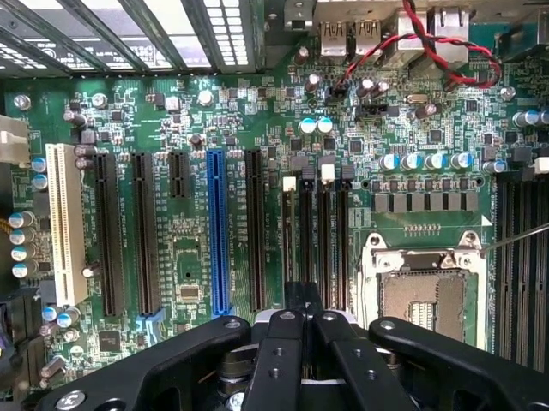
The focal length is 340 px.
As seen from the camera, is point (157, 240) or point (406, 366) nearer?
point (406, 366)

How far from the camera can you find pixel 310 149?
19.0cm

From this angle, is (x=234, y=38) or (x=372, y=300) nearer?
(x=234, y=38)

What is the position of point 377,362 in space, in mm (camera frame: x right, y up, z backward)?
(26, -39, -85)

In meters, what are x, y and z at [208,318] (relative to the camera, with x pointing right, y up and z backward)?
(-0.038, -0.063, -0.195)

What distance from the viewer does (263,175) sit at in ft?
0.620

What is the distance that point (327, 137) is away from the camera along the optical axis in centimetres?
18.9

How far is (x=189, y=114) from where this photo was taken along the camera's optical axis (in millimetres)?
187

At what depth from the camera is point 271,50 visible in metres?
0.186

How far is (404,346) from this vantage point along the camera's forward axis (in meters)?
0.100

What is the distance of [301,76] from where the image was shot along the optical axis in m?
0.187

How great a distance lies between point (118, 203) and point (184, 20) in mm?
107

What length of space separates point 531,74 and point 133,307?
265 mm

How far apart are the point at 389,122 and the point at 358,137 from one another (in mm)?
20

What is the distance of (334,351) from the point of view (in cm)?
9.2

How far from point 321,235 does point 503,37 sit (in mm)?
148

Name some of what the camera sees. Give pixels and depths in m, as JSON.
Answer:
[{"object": "metal grille", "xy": [154, 34], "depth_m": 0.138}]

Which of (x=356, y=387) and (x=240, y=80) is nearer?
(x=356, y=387)
